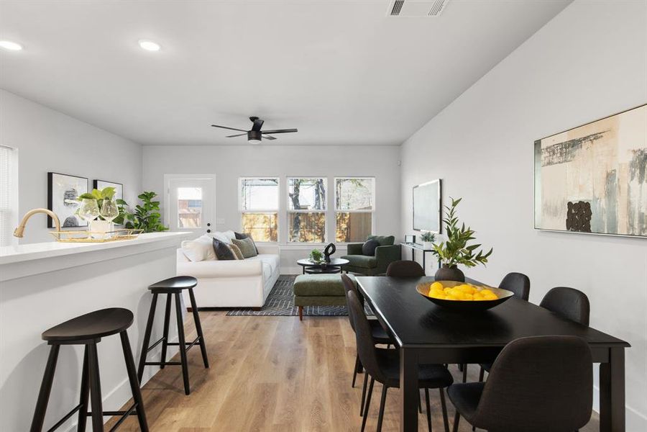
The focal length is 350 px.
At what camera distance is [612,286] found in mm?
2092

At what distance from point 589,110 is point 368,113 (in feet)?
9.93

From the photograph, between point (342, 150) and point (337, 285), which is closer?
point (337, 285)

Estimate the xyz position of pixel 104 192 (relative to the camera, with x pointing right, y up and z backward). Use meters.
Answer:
(-1.31, 0.14, -2.11)

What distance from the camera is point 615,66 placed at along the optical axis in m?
2.05

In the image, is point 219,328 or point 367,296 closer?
point 367,296

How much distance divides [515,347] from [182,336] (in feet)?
7.26

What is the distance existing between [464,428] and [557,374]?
112 cm

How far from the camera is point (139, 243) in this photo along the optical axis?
2430 mm

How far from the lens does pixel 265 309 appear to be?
185 inches

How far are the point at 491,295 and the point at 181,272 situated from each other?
3968 mm

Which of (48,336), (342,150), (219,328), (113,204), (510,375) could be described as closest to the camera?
(510,375)

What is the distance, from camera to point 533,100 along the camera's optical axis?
2834 mm

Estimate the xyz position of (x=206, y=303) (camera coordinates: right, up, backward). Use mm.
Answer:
(-1546, -1156, -4672)

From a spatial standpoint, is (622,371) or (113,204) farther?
(113,204)

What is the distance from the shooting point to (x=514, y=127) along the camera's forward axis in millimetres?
3109

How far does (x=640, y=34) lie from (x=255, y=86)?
3.24m

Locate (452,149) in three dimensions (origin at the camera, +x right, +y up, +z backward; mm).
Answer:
(1661, 856, -4543)

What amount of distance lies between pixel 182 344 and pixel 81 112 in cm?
412

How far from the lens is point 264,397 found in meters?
2.46

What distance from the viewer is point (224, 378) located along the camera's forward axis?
8.98ft

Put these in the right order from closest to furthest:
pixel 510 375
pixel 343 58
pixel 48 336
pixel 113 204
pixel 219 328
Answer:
pixel 510 375 → pixel 48 336 → pixel 113 204 → pixel 343 58 → pixel 219 328

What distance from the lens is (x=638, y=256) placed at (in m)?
1.92
